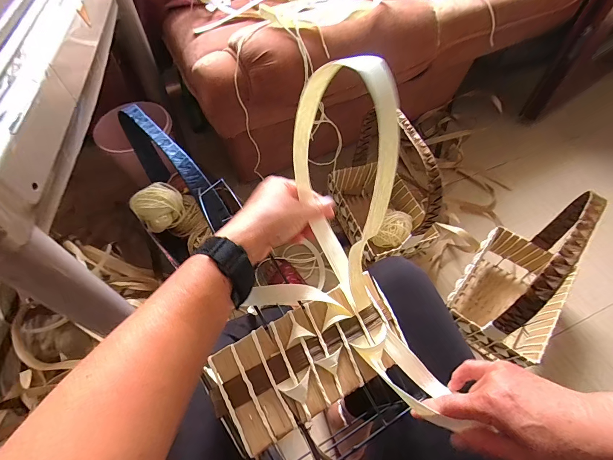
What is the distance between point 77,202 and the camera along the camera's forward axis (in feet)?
3.606

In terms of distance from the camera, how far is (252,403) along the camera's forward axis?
1.056 feet

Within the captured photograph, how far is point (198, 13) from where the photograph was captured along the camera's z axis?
1.009 metres

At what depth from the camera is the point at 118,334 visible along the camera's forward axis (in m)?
0.216

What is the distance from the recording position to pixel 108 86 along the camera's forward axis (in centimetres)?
120.7

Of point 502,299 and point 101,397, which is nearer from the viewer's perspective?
point 101,397

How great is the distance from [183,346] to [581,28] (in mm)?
1777

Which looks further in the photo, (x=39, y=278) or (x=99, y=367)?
(x=39, y=278)

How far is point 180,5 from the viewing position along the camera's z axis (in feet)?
3.361

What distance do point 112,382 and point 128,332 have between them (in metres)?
0.033

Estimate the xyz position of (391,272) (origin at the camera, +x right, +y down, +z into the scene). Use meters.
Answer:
(0.145, 0.073, 0.551)

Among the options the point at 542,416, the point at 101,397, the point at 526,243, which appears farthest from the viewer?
the point at 526,243

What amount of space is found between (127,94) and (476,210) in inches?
55.57

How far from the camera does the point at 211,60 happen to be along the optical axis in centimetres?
84.6

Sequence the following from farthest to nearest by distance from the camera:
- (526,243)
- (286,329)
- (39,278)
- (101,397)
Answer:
(526,243) → (39,278) → (286,329) → (101,397)

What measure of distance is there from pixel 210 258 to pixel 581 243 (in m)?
0.712

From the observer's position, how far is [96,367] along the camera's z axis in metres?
0.197

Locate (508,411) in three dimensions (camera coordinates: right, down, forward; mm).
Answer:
(164, 148, 262)

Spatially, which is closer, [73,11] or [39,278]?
[39,278]

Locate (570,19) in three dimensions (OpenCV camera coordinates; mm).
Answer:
(1052, -836, 1282)

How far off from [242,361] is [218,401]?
0.141 feet

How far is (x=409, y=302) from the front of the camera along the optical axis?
541 millimetres

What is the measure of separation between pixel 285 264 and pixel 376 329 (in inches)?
26.64
